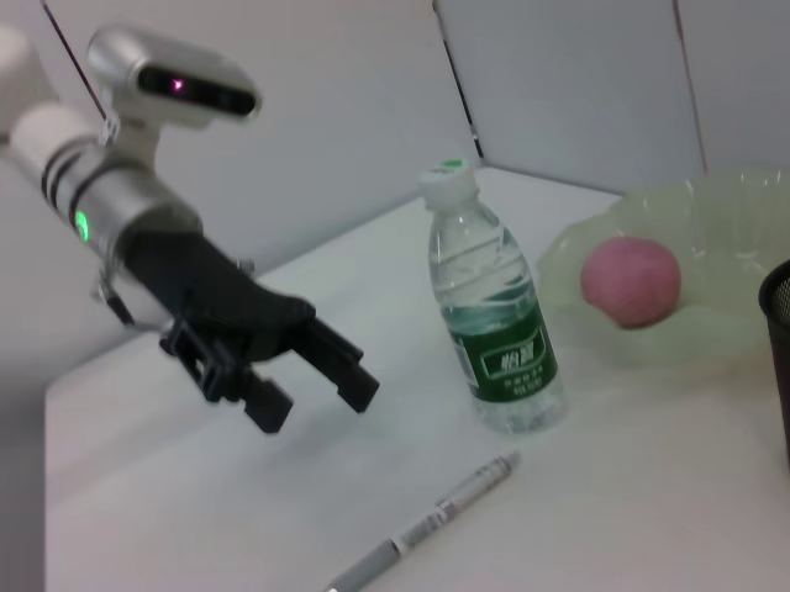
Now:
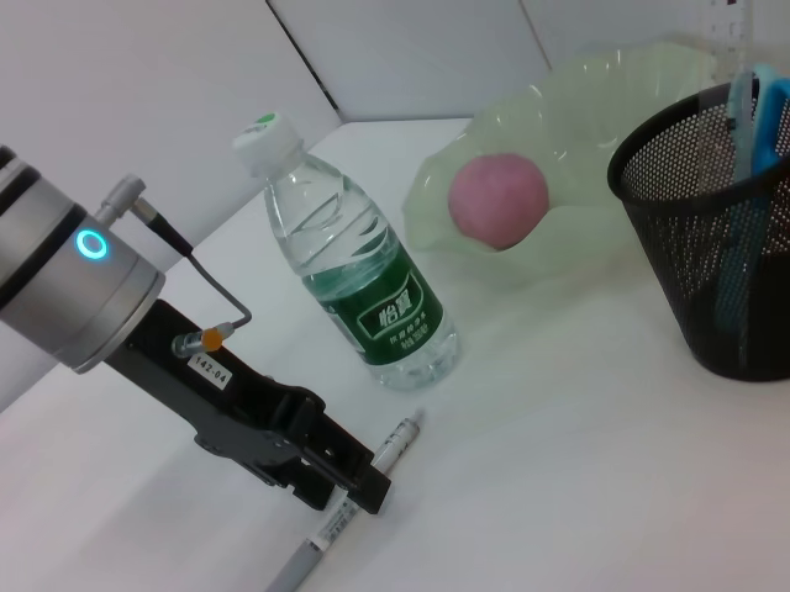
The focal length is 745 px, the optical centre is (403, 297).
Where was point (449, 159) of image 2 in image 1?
[591, 231]
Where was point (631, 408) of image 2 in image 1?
[722, 508]
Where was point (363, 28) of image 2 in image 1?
[532, 89]
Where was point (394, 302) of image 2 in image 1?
[518, 350]
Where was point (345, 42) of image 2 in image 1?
[509, 96]
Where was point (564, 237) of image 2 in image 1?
[692, 333]
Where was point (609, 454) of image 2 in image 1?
[692, 544]
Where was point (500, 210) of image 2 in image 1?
[632, 291]
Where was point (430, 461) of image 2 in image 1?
[515, 503]
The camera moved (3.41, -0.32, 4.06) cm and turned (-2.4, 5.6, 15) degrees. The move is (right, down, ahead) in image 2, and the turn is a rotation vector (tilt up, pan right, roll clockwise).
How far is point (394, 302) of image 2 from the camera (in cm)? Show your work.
Same point in image 1: (518, 350)
Lens distortion: small
Corrected for the turn = (518, 350) rotated by (2.4, -5.6, -15) degrees = (451, 297)
Disparity in x = 451 - 394 = 57 px
Pixels from centre = 451 - 403 = 48 px
Depth = (focal length × move right - pixels from centre × move ahead) / disparity = (745 × 3.41 - 48 × 4.06) / 57 = (2540.45 - 194.88) / 57 = 2345.57 / 57 = 41.2 cm
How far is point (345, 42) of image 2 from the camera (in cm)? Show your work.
Same point in image 1: (509, 96)
Lens distortion: small
Corrected for the turn = (509, 96) rotated by (2.4, -5.6, -15) degrees = (377, 52)
Disparity in x = 377 - 345 = 32 px
Pixels from centre = 377 - 403 = -26 px
Depth = (focal length × move right - pixels from centre × move ahead) / disparity = (745 × 3.41 - (-26) × 4.06) / 32 = (2540.45 - (-105.56)) / 32 = 2646.01 / 32 = 82.7 cm
